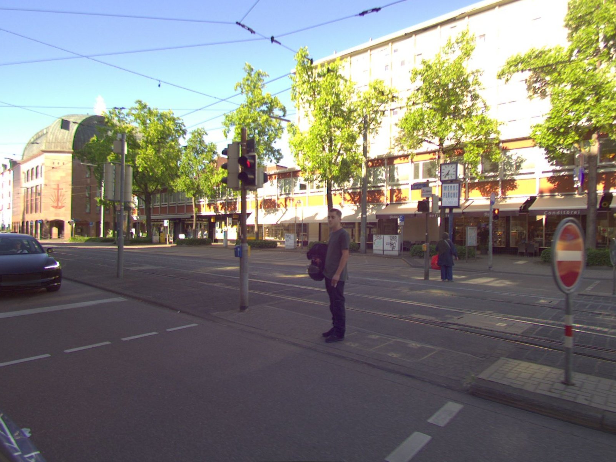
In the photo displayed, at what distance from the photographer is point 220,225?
52425 mm

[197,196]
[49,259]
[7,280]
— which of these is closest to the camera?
[7,280]

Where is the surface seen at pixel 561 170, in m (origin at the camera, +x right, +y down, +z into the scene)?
(19.06, -4.40, 29.06)

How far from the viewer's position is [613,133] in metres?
22.4

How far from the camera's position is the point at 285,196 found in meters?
40.8

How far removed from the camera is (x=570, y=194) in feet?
78.5

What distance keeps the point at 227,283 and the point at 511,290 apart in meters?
7.66

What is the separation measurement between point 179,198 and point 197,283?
47142mm

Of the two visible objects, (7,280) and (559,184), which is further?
(559,184)

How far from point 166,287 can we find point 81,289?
2.17 metres

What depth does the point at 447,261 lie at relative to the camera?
488 inches

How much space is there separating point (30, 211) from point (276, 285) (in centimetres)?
8914

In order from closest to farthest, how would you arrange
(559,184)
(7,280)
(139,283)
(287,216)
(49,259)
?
(7,280) → (49,259) → (139,283) → (559,184) → (287,216)

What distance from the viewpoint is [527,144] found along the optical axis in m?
25.4

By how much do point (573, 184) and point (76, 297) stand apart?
26.7m

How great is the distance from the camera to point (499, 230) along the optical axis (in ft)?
93.6

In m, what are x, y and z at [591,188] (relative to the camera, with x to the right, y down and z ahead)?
(16.98, -2.44, 23.10)

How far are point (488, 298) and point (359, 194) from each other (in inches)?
1023

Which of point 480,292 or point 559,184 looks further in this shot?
point 559,184

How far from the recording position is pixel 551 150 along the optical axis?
68.6 ft

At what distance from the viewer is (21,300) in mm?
8207

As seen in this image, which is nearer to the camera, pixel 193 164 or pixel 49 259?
pixel 49 259

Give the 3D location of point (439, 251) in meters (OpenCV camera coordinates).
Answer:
(4.29, 0.64, 12.57)
